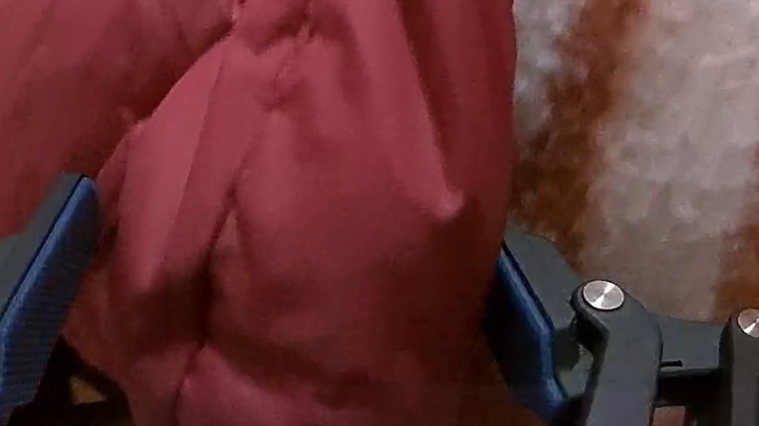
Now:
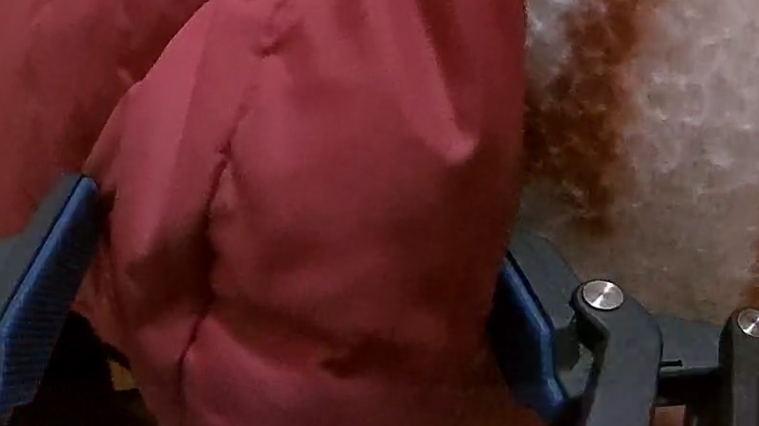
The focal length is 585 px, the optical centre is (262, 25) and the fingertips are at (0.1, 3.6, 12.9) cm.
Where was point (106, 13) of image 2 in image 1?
[105, 52]
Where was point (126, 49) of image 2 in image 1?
[127, 90]
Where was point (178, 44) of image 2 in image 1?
[182, 91]
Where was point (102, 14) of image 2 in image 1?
[101, 52]
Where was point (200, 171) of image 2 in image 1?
[204, 216]
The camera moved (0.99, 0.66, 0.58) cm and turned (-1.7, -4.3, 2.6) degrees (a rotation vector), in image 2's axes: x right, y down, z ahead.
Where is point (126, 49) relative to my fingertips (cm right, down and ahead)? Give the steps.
In image 1: (127, 90)
Lens distortion: small
With the camera's turn undone = (127, 90) rotated by (1.7, 4.3, -2.6) degrees = (175, 77)
Disparity in x = 175 - 126 = 49 px
Pixels from centre = 175 - 262 = -87 px
Depth = (focal length * move right - pixels from centre * move ahead) / disparity = (585 * 0.99 - (-87) * 0.58) / 49 = (579.15 - (-50.46)) / 49 = 629.61 / 49 = 12.8 cm
Right of the camera = (x - centre x) * depth / focal length = (126 - 262) * 12.8 / 585 = -3.0 cm
Down from the camera = (y - centre y) * depth / focal length = (49 - 25) * 12.8 / 585 = 0.5 cm
From the fingertips = (right, down, depth) - fingertips = (-3.0, 0.5, 12.8) - (0.1, 3.6, 12.9) = (-3.1, -3.1, -0.1) cm
Would closing now pinch that exact spot? no
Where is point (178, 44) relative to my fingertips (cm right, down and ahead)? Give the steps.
In image 1: (182, 91)
Lens distortion: small
With the camera's turn undone = (182, 91) rotated by (1.7, 4.3, -2.6) degrees = (229, 76)
Disparity in x = 229 - 178 = 51 px
Pixels from centre = 229 - 262 = -33 px
Depth = (focal length * move right - pixels from centre * move ahead) / disparity = (585 * 0.99 - (-33) * 0.58) / 51 = (579.15 - (-19.14)) / 51 = 598.29 / 51 = 11.7 cm
Right of the camera = (x - centre x) * depth / focal length = (178 - 262) * 11.7 / 585 = -1.7 cm
Down from the camera = (y - centre y) * depth / focal length = (44 - 25) * 11.7 / 585 = 0.4 cm
From the fingertips = (right, down, depth) - fingertips = (-1.7, 0.4, 11.7) - (0.1, 3.6, 12.9) = (-1.8, -3.2, -1.2) cm
Would closing now pinch that exact spot? no
